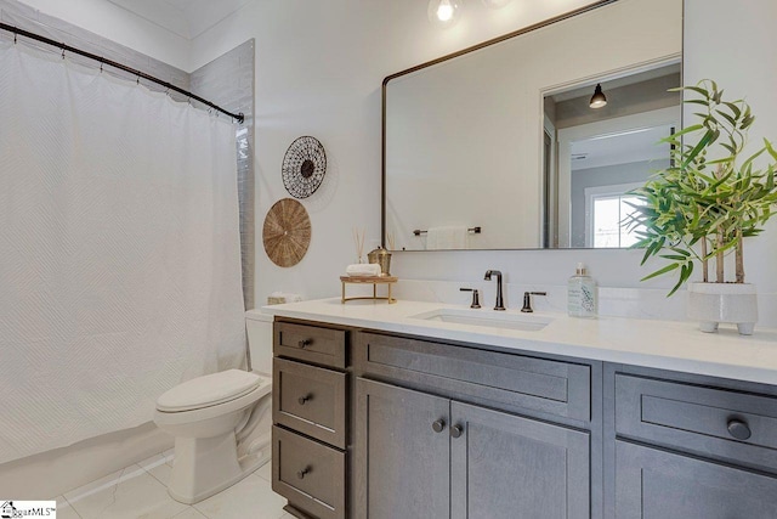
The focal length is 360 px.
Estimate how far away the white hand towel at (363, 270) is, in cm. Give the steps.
Opposite edges: (345, 270), (381, 270)
Real size: about 15.3 cm
Apparent size = 381 - 345 = 36 px
Distance from the camera = focal length * real size / apparent size = 360 * 15.3 / 36 = 153.0 cm
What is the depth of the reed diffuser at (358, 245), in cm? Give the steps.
Opposite edges: (358, 228), (358, 263)
Real size: about 18.6 cm
Apparent size = 263 - 228 = 35 px
Distance from the camera = focal length * real size / apparent size = 360 * 18.6 / 35 = 191.3 cm
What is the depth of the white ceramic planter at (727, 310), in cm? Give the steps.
Opposite edges: (689, 308), (757, 308)
Real size: about 17.7 cm
Apparent size = 757 - 689 = 68 px
Distance from the camera = focal length * real size / apparent size = 360 * 17.7 / 68 = 93.7 cm
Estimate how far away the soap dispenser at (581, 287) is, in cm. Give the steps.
Opposite edges: (581, 263), (581, 317)
Real size: about 18.9 cm
Apparent size = 317 - 263 = 54 px
Distance from the camera = focal length * real size / apparent size = 360 * 18.9 / 54 = 126.0 cm
